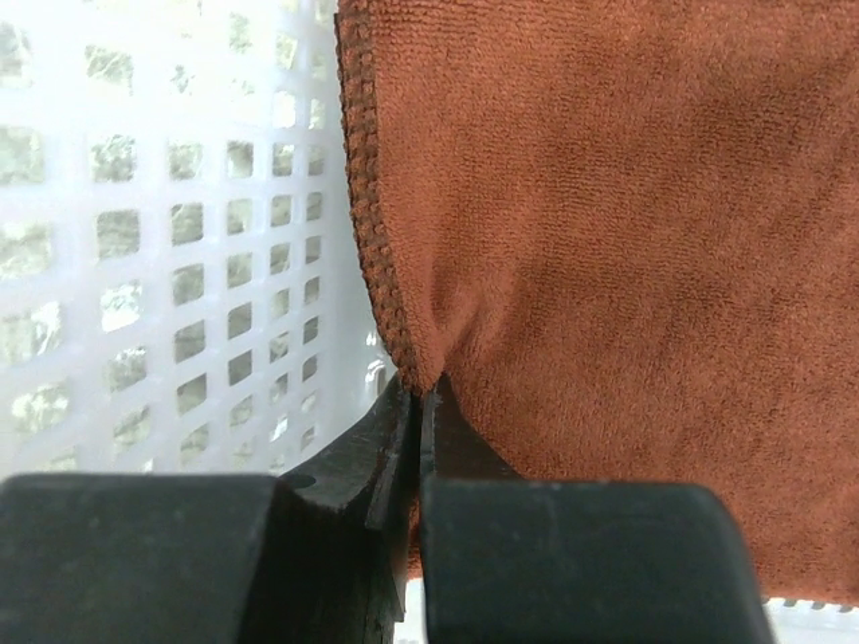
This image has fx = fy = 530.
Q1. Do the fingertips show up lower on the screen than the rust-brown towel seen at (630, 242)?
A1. Yes.

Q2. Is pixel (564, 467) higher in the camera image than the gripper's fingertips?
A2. No.

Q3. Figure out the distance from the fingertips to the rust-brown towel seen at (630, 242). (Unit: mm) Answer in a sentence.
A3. The rust-brown towel seen at (630, 242) is 67 mm away.

